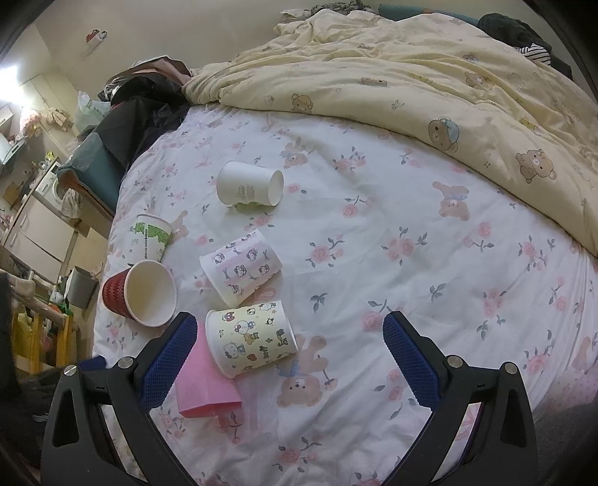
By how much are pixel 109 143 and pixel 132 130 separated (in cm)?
16.5

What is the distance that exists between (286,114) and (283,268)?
1.242ft

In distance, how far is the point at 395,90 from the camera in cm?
29.3

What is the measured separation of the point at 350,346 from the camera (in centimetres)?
20.2

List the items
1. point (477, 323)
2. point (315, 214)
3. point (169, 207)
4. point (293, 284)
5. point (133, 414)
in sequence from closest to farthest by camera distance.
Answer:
point (133, 414) → point (477, 323) → point (293, 284) → point (315, 214) → point (169, 207)

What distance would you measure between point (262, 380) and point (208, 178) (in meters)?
0.372

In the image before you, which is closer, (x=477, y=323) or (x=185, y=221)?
(x=477, y=323)

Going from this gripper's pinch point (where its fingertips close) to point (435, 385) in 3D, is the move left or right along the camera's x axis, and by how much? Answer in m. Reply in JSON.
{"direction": "right", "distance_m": 0.049}

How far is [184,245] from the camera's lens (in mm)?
344

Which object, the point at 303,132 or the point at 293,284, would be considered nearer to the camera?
the point at 293,284

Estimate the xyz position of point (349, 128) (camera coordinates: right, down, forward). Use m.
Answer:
(0.105, -0.212, 0.357)

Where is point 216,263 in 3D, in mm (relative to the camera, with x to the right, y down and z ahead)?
(-73, 15, 223)

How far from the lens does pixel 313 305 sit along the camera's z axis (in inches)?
9.34

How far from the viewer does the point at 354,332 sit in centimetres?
20.7

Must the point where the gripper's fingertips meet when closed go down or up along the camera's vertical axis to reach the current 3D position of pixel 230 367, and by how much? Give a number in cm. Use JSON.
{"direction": "down", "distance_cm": 6.9}

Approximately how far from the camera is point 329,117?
393 mm

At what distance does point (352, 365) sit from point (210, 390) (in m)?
0.131

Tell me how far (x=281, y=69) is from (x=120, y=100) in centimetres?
90.7

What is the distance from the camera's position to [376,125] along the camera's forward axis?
33.8 cm

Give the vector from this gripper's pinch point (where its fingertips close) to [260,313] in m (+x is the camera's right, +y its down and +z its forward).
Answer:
(-0.026, 0.020, 0.065)

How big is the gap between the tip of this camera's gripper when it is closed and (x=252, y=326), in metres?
0.072

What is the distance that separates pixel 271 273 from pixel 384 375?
155 mm

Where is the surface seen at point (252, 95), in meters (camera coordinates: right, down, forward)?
(-0.095, -0.386, 0.485)

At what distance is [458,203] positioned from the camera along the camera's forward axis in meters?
0.226

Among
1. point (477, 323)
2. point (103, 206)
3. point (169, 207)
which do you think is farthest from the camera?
point (103, 206)

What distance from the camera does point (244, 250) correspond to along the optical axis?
0.753 feet
